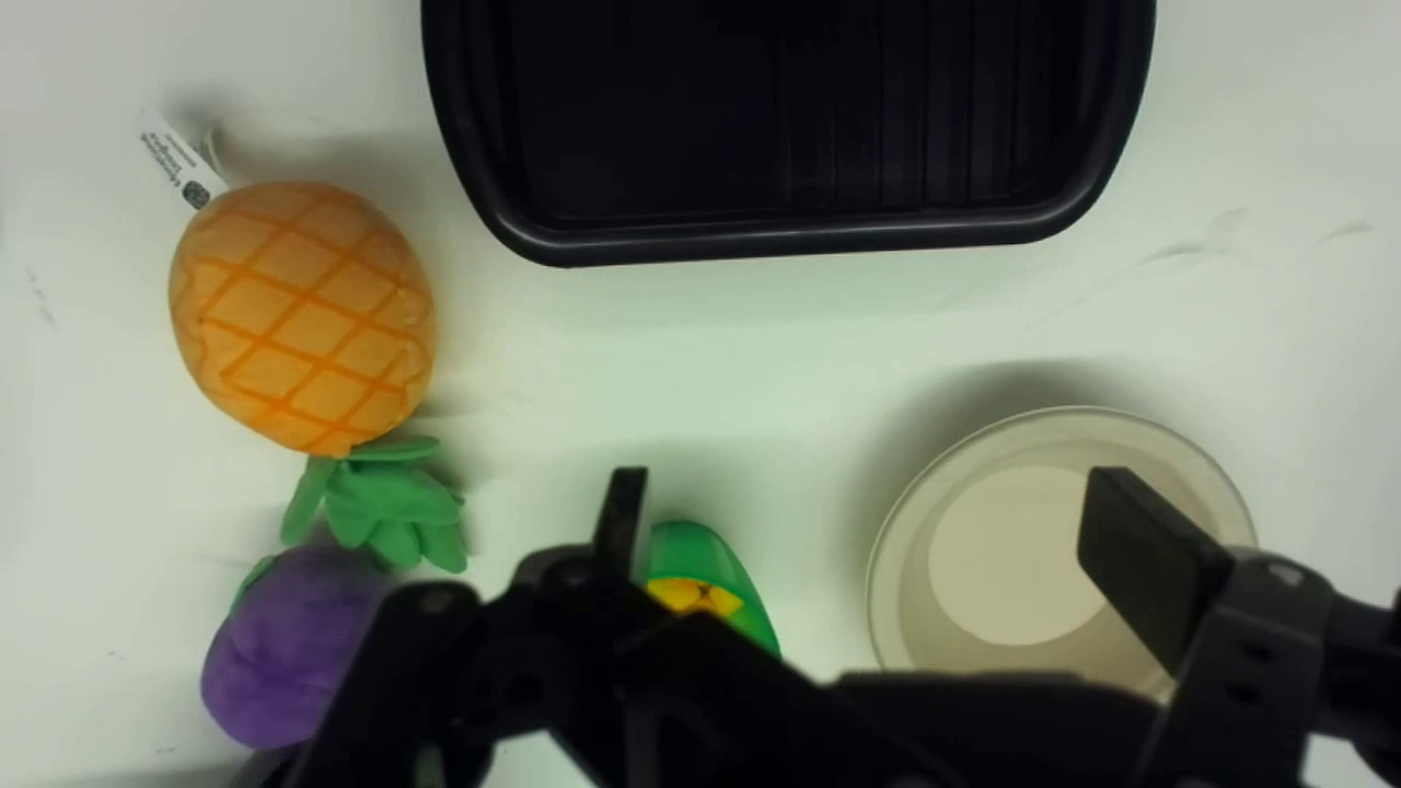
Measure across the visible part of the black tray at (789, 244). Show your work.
True size ≈ 25.2 cm
Edge pixels: (441, 134), (1129, 134)
Size in pixels = 1129 - 441 = 688 px
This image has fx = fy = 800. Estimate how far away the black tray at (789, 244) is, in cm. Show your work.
Depth = focal length * true size / size in pixels = 800 * 25.2 / 688 = 29.3 cm
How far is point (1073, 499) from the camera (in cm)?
35.4
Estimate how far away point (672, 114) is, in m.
0.313
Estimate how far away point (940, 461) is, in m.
0.316
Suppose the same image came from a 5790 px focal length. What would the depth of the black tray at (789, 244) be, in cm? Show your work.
Depth = focal length * true size / size in pixels = 5790 * 25.2 / 688 = 212.1 cm
